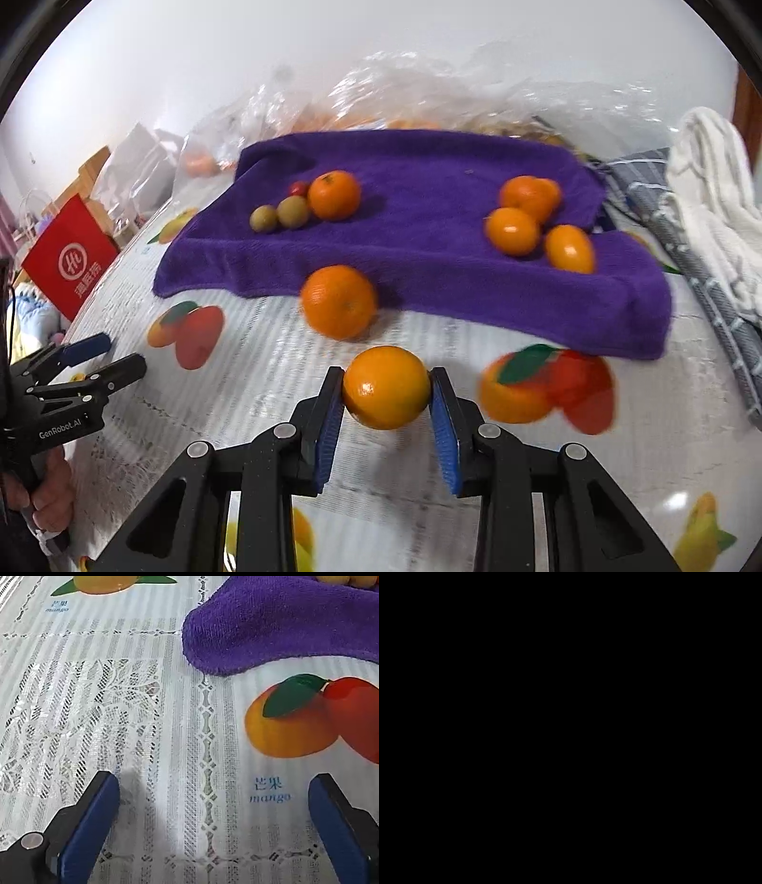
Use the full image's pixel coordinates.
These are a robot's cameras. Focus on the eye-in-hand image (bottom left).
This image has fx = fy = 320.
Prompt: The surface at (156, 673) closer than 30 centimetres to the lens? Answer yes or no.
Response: yes

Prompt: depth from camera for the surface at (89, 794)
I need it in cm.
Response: 10.0

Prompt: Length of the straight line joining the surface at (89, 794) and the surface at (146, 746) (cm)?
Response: 4.0

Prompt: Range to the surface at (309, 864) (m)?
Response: 0.107

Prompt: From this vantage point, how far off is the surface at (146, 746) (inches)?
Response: 5.3

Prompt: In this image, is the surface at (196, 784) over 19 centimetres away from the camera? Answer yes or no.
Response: no

